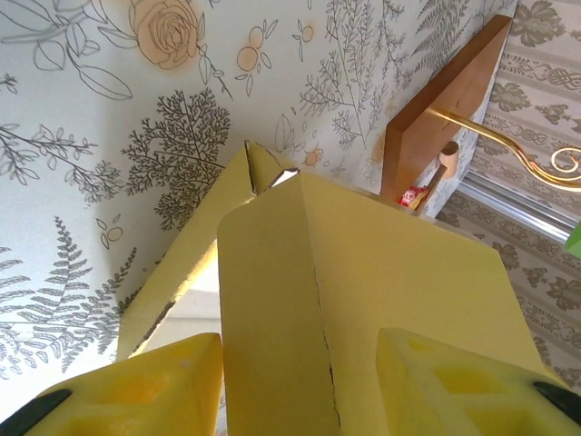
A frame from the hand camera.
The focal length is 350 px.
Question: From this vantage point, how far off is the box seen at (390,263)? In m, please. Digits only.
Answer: 0.133

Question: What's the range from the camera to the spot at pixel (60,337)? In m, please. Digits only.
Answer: 0.170

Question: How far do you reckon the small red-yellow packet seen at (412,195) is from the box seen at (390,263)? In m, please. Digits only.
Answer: 0.342

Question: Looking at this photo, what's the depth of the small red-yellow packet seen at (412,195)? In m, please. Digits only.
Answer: 0.452

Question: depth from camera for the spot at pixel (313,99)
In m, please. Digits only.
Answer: 0.222

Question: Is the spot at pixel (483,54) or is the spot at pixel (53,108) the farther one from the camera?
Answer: spot at pixel (483,54)

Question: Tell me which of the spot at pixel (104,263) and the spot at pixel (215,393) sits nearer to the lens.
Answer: spot at pixel (215,393)

